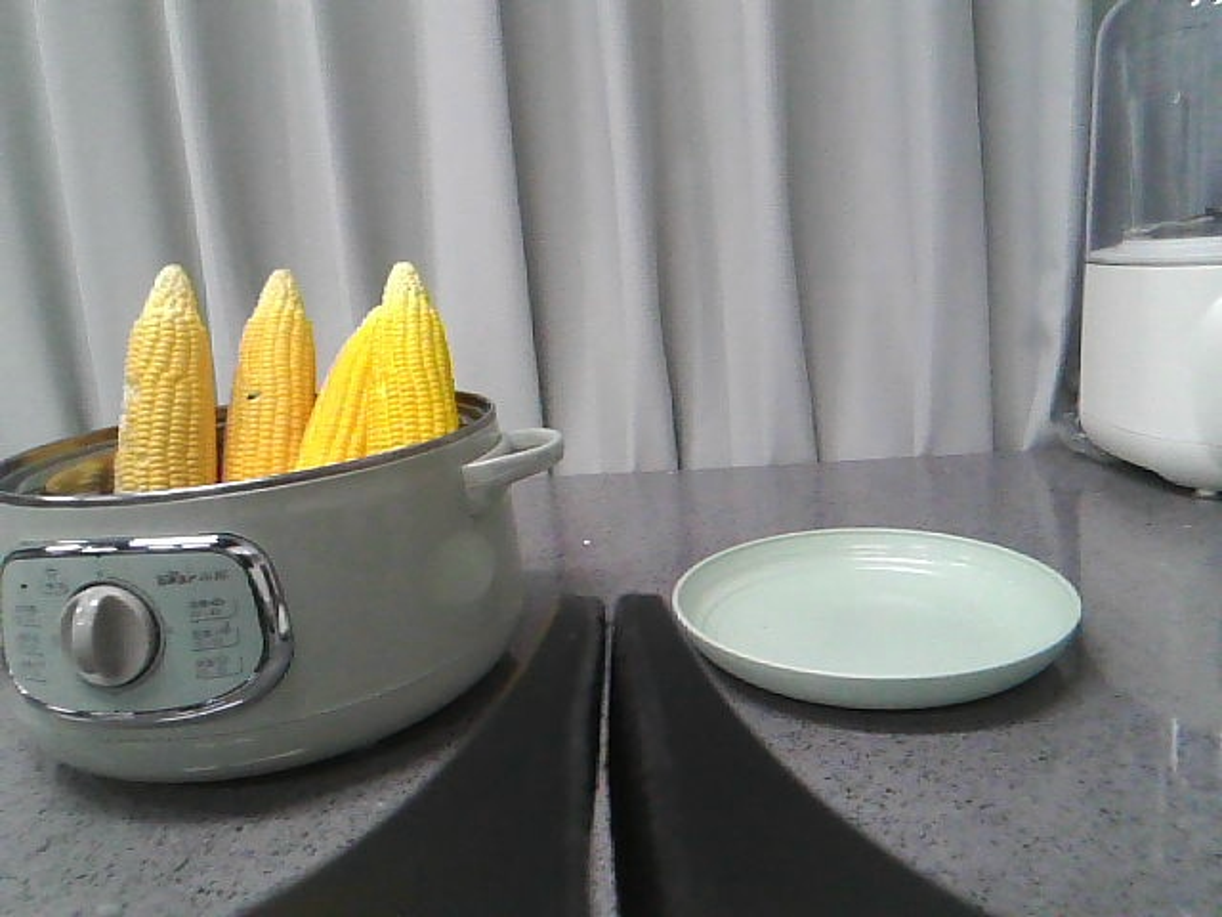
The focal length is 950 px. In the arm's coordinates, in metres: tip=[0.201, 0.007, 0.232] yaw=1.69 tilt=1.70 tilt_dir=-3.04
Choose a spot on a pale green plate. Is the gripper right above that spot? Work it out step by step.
Pale green plate: at (892, 619)
Spot straight below the gripper: below the image
Offset right in the image ≈ 0.139 m
Offset up in the image ≈ 0.350 m
Image right, in the arm's axes = (cos(yaw), sin(yaw)) = (cos(1.69), sin(1.69)) = (-0.119, 0.993)
Image up, in the arm's axes = (-sin(yaw), cos(yaw)) = (-0.993, -0.119)
Move = offset right * image right + offset up * image up = 0.139 * (-0.119, 0.993) + 0.350 * (-0.993, -0.119) = (-0.364, 0.096) m
Goal = tip + move = (0.201, 0.007) + (-0.364, 0.096) = (-0.163, 0.103) m
Length of the move = sqrt((-0.364)^2 + 0.096^2) = 0.376 m
Lined up (within 0.02 m)? 0.376 >= 0.02, so no
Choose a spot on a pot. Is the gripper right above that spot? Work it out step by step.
Pot: at (239, 629)
Spot straight below the gripper: below the image
Offset right in the image ≈ -0.148 m
Offset up in the image ≈ 0.230 m
Image right, in the arm's axes = (cos(yaw), sin(yaw)) = (cos(1.69), sin(1.69)) = (-0.119, 0.993)
Image up, in the arm's axes = (-sin(yaw), cos(yaw)) = (-0.993, -0.119)
Move = offset right * image right + offset up * image up = -0.148 * (-0.119, 0.993) + 0.230 * (-0.993, -0.119) = (-0.211, -0.174) m
Goal = tip + move = (0.201, 0.007) + (-0.211, -0.174) = (-0.010, -0.167) m
Length of the move = sqrt((-0.211)^2 + (-0.174)^2) = 0.273 m
Lined up (within 0.02 m)? 0.273 >= 0.02, so no
